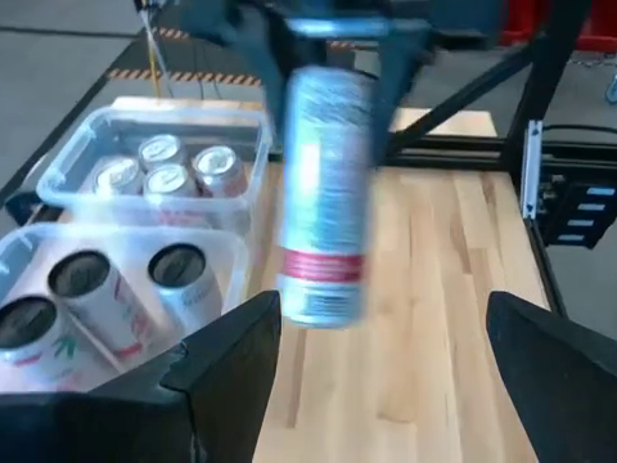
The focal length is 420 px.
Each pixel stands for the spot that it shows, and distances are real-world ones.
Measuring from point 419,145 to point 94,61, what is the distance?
2.795 metres

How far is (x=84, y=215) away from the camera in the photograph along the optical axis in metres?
0.530

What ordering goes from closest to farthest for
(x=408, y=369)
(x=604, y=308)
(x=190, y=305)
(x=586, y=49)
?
(x=190, y=305), (x=408, y=369), (x=604, y=308), (x=586, y=49)

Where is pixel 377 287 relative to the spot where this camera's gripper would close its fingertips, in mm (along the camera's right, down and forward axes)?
(74, 56, 454)

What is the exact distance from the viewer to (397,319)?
52.8 cm

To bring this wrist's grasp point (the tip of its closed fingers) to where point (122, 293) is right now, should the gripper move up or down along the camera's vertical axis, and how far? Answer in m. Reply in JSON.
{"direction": "down", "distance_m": 0.043}

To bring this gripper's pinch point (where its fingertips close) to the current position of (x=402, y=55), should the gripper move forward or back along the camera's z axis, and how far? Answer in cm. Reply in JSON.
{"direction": "forward", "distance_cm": 11.8}

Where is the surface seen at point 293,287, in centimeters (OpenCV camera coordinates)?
(-0.9, 3.6, 27.0)

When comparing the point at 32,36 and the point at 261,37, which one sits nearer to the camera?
the point at 261,37

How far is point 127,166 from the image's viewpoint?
568mm

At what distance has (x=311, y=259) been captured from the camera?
0.263 metres

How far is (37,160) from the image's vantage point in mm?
2194

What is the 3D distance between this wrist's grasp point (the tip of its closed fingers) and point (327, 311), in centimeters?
16.1

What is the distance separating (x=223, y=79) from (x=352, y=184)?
2.509 metres

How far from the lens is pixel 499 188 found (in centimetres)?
67.2

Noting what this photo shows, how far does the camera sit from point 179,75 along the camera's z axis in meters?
2.576

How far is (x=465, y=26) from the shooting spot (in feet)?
0.679

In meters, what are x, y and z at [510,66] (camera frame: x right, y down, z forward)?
(0.285, -0.233, 0.561)

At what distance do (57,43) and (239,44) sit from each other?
3422 mm

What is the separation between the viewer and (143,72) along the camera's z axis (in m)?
2.715

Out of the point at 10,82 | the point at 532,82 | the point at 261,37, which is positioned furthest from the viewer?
the point at 10,82

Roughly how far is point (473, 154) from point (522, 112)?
11.8cm

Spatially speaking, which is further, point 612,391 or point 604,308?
point 604,308

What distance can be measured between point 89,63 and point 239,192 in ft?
9.108

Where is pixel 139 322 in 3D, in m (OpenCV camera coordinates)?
(-0.185, 0.100, 0.476)

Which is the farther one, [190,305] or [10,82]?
[10,82]

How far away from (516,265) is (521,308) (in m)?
0.543
